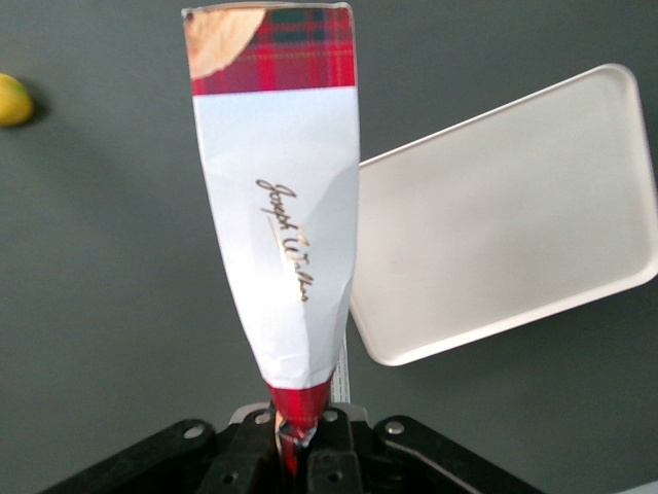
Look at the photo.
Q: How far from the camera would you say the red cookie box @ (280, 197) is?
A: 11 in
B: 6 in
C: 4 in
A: C
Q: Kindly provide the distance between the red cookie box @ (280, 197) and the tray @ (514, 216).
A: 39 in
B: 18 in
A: B
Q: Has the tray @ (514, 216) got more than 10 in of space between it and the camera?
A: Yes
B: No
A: A
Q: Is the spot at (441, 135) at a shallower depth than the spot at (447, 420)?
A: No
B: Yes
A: B
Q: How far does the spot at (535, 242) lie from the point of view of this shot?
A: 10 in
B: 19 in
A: B
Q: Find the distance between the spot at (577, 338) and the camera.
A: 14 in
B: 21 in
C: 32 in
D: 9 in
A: B
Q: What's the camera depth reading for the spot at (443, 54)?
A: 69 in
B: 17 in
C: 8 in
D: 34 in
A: B
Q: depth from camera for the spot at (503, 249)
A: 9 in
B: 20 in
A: B
